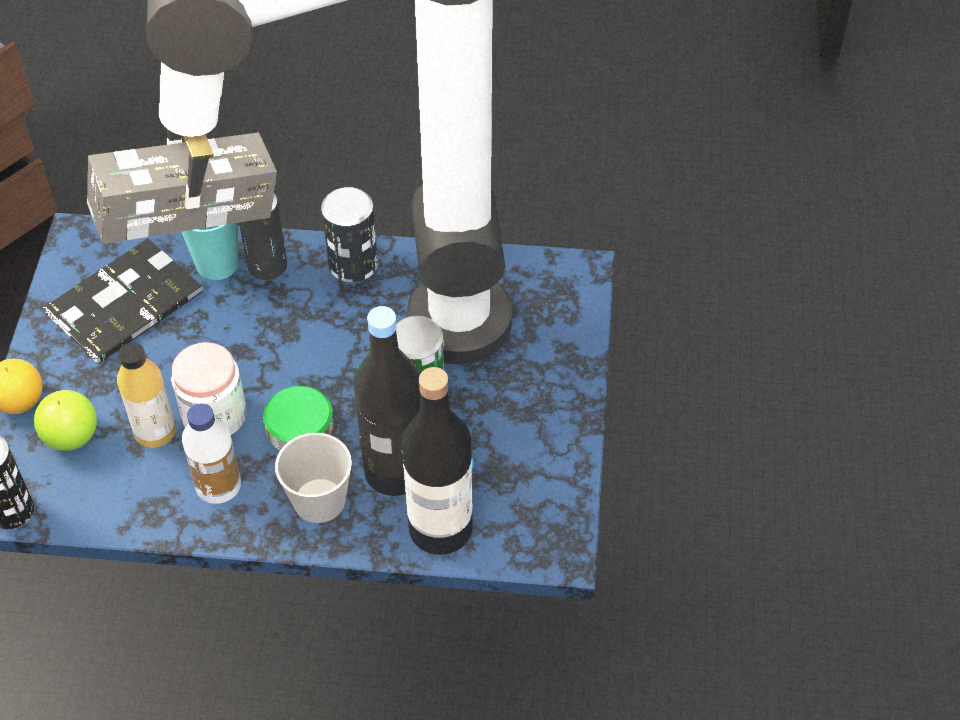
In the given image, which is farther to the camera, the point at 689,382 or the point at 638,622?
the point at 689,382

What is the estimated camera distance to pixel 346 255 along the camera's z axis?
2.053m

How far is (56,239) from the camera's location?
2150mm

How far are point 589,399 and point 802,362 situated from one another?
3.116 feet

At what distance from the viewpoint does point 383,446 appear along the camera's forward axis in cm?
181.9

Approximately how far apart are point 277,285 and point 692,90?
4.649 ft

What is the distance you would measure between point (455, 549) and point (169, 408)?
0.392 metres

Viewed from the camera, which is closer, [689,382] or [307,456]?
[307,456]

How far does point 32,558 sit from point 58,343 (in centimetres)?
68.1

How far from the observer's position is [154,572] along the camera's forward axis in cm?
258.1

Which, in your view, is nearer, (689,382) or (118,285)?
(118,285)

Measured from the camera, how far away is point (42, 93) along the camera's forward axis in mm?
3245

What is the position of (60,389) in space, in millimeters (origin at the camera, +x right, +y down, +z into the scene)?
(-532, 37, 2000)

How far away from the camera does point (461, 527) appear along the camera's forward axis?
1825 millimetres

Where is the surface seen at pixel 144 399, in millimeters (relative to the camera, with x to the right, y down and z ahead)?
(-397, 47, 1867)

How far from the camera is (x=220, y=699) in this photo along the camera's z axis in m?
2.448

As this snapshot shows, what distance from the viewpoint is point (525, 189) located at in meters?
3.080
